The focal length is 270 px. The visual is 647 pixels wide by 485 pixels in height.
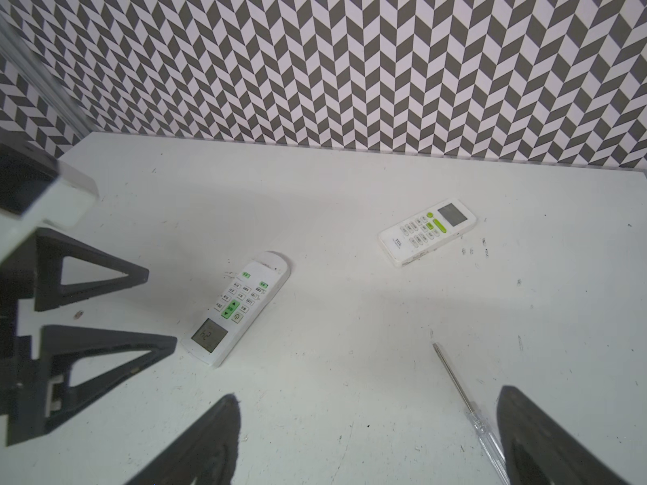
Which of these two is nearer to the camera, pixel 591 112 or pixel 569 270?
pixel 569 270

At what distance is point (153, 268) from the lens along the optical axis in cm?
42.9

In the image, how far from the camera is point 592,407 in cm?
22.4

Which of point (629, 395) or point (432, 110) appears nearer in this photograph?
point (629, 395)

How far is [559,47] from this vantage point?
33.7 cm

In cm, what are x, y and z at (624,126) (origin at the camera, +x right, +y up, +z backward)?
(46.8, 17.3, -36.8)

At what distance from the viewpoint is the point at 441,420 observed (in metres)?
0.245

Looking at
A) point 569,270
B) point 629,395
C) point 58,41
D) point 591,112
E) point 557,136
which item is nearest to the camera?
point 629,395

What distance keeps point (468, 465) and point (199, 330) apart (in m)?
0.322

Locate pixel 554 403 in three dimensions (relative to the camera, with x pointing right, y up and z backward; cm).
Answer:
(22.8, -15.0, -23.2)

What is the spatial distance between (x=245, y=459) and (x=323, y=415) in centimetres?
8.1

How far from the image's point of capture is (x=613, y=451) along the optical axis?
0.660 ft

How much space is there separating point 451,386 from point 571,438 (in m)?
0.237

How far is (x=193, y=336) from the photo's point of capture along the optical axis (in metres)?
0.347

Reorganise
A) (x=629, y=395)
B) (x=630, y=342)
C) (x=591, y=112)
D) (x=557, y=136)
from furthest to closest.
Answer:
(x=557, y=136) > (x=591, y=112) > (x=630, y=342) > (x=629, y=395)

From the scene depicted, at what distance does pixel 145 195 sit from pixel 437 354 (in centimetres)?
55.5

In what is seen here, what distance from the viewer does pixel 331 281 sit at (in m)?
0.363

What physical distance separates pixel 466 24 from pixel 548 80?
0.144m

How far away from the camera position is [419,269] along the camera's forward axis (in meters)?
0.351

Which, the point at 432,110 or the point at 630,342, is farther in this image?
the point at 432,110

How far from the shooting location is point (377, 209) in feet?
1.409

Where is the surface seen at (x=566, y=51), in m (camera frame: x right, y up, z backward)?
(0.330, 0.246, -0.337)

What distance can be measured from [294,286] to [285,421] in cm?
14.9
